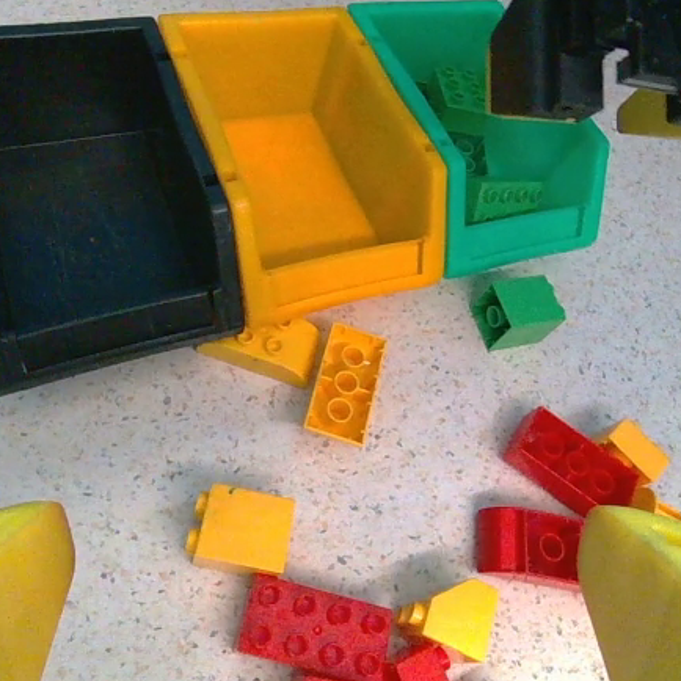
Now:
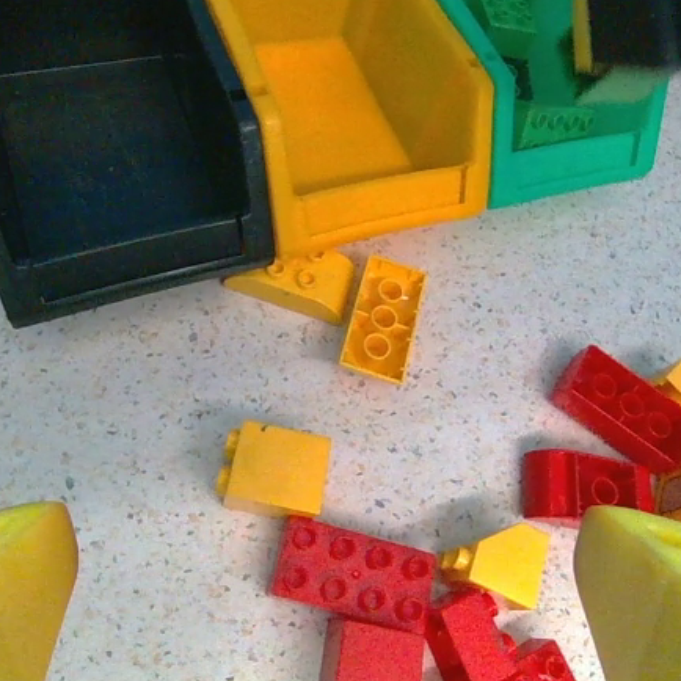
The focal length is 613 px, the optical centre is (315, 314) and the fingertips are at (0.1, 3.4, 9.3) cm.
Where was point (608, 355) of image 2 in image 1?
[555, 415]
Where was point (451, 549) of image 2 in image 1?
[407, 605]
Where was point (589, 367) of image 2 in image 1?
[537, 428]
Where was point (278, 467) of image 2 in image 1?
[245, 527]
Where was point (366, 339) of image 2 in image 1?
[329, 403]
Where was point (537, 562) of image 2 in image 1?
[489, 616]
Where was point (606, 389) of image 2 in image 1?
[554, 449]
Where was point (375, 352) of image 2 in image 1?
[338, 415]
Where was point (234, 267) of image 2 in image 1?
[206, 336]
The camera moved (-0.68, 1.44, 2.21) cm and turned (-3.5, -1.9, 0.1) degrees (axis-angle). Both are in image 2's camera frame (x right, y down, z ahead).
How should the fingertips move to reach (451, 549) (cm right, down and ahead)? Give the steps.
Match in image 1: (407, 605)
Lens distortion: small
With the camera's turn undone = (407, 605) rotated by (3.5, 1.9, -0.1) degrees = (426, 562)
Parallax in x = 426 − 451 = -25 px
Pixels from centre = 426 − 315 = 111 px
Depth = (focal length × move right − pixels from centre × move ahead) ÷ parallax = (613 × (-0.68) − 111 × 2.21) ÷ (-25) = (-416.84 − 245.31) ÷ (-25) = -662.15 ÷ (-25) = 26.5 cm
Right of the camera = (x − centre x) × depth ÷ focal length = (451 − 315) × 26.5 ÷ 613 = 5.9 cm
Down from the camera = (y − centre y) × depth ÷ focal length = (549 − 314) × 26.5 ÷ 613 = 10.2 cm
Offset = (right, down, depth) − fingertips = (5.9, 10.2, 26.5) − (0.1, 3.4, 9.3) = (5.8, 6.8, 17.2) cm
Is that point where the fingertips would close? no
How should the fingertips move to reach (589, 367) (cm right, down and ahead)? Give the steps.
Match in image 1: (537, 428)
Lens distortion: small
With the camera's turn undone = (537, 428) rotated by (3.5, 1.9, -0.1) degrees = (558, 390)
Parallax in x = 558 − 589 = -31 px
Pixels from centre = 558 − 315 = 243 px
Depth = (focal length × move right − pixels from centre × move ahead) ÷ parallax = (613 × (-0.68) − 243 × 2.21) ÷ (-31) = (-416.84 − 537.03) ÷ (-31) = -953.87 ÷ (-31) = 30.8 cm
Right of the camera = (x − centre x) × depth ÷ focal length = (589 − 315) × 30.8 ÷ 613 = 13.8 cm
Down from the camera = (y − centre y) × depth ÷ focal length = (367 − 314) × 30.8 ÷ 613 = 2.7 cm
Offset = (right, down, depth) − fingertips = (13.8, 2.7, 30.8) − (0.1, 3.4, 9.3) = (13.7, -0.7, 21.5) cm
Is that point where the fingertips would close? no
